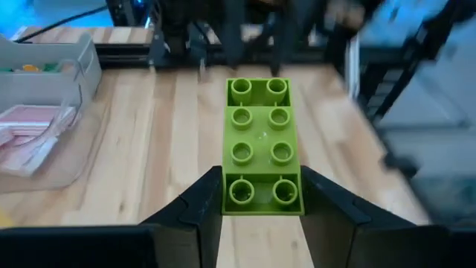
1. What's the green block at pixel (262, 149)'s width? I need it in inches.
1.2 in
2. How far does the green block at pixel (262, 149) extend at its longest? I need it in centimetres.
6.2 cm
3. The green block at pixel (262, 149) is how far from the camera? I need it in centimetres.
10.2 cm
